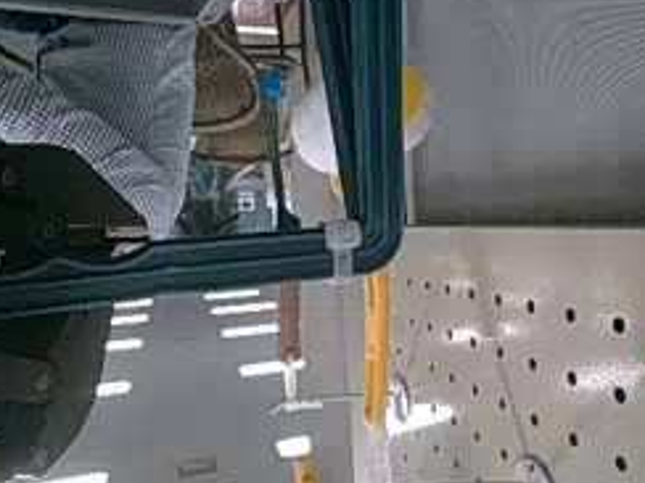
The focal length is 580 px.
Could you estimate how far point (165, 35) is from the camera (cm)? 128.9
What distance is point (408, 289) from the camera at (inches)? 16.5
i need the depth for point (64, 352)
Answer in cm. 11.9
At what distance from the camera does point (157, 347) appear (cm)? 399.6
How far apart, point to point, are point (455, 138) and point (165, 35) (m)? 1.056
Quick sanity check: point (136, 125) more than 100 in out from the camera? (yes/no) no
